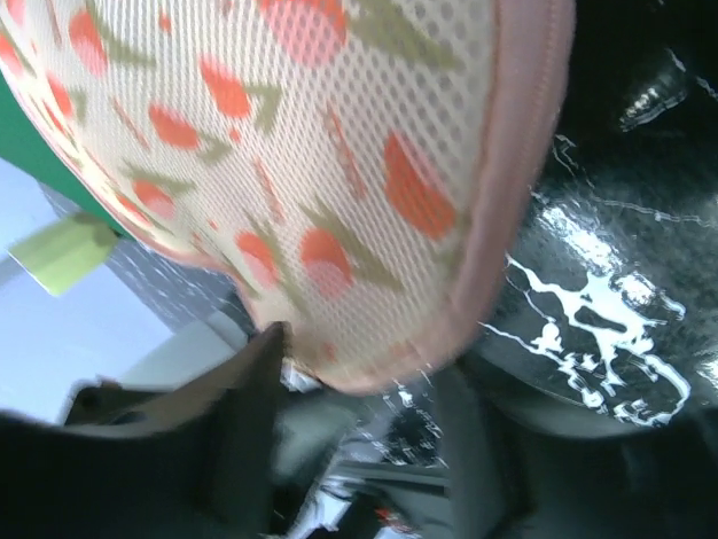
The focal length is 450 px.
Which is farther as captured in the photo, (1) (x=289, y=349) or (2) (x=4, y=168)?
(2) (x=4, y=168)

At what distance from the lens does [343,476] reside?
2.279ft

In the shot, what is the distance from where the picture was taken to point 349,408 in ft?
0.554

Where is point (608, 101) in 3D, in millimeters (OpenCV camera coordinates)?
(63, -42, 112)

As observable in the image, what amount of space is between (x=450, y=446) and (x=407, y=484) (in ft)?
1.355

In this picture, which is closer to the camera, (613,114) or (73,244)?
(613,114)

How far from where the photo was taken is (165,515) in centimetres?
6.4

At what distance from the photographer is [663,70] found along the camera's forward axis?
3.97 inches

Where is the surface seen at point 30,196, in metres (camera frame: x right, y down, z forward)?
(-0.612, -0.136, 0.831)

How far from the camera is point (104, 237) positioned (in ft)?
2.008

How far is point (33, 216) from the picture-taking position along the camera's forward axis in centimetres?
87.7

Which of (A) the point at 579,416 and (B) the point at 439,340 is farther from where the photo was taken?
(B) the point at 439,340

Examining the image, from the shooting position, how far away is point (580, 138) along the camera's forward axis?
0.403ft

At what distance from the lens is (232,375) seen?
98mm

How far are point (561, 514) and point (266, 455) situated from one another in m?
0.085

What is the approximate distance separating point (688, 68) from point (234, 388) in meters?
0.120

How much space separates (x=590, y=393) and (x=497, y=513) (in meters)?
0.134

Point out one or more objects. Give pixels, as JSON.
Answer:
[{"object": "laundry bag", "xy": [311, 141]}]
